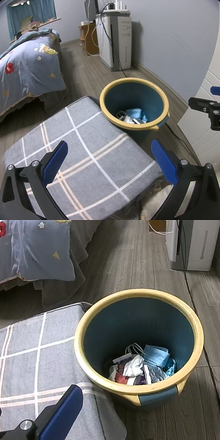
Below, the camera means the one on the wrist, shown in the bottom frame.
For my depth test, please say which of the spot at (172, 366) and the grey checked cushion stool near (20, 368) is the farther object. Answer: the spot at (172, 366)
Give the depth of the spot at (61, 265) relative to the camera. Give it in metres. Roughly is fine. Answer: about 0.67 metres
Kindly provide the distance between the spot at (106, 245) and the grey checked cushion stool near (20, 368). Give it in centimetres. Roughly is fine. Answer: about 112 centimetres
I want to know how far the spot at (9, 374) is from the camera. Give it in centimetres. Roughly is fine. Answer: about 39 centimetres
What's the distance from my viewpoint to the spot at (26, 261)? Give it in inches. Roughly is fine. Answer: about 25 inches
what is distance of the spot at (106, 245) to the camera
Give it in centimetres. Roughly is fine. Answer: about 124 centimetres
